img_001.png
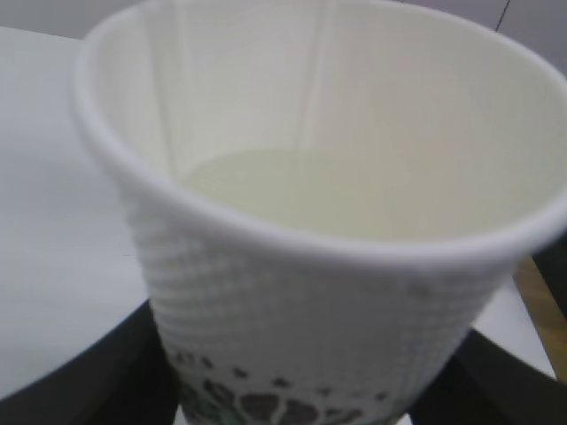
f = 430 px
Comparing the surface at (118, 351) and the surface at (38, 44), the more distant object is the surface at (38, 44).
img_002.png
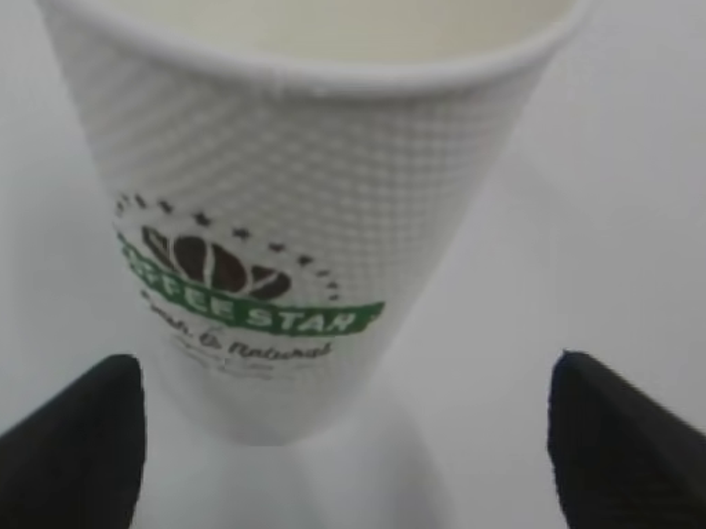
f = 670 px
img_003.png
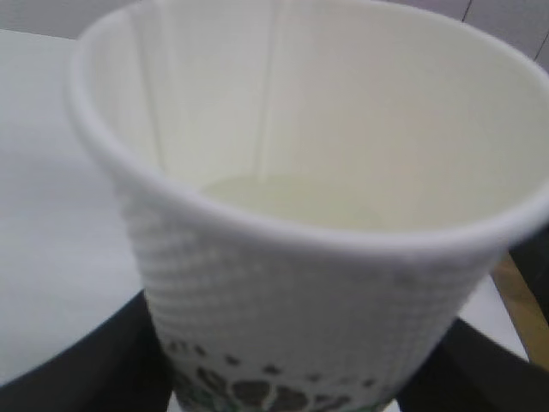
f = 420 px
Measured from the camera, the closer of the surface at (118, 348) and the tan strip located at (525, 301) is the surface at (118, 348).
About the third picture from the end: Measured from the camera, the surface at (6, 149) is twenty-six centimetres away.
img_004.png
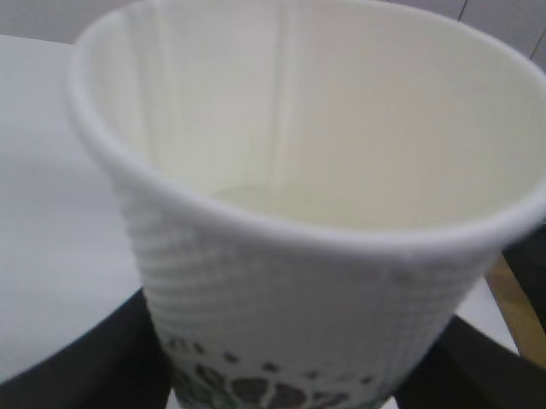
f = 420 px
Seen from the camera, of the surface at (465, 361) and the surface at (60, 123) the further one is the surface at (60, 123).
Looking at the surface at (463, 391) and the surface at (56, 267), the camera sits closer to the surface at (463, 391).
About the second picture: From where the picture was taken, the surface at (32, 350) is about twenty-one centimetres away.
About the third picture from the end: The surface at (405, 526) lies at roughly nineteen centimetres from the camera.
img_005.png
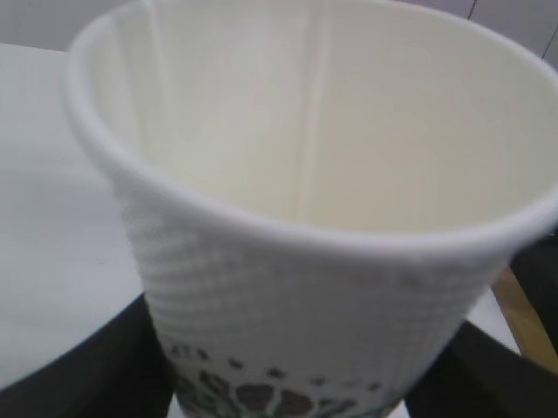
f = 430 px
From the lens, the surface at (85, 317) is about twenty-one centimetres away.
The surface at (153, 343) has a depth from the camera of eight centimetres.
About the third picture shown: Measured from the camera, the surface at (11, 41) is thirty-four centimetres away.
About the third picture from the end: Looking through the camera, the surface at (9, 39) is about thirty-four centimetres away.
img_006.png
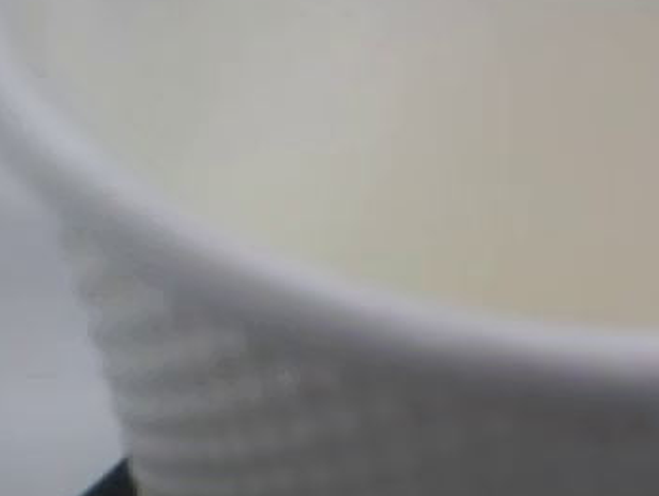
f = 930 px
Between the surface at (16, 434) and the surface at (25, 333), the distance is three centimetres.
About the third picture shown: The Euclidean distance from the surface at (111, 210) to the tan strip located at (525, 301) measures twenty-one centimetres.
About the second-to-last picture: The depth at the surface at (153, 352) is eight centimetres.
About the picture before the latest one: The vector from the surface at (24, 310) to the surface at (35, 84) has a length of twenty-two centimetres.
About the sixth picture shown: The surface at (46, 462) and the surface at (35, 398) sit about two centimetres from each other.
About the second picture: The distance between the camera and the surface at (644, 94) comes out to thirty-six centimetres.
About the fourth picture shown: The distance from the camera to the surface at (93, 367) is seven centimetres.
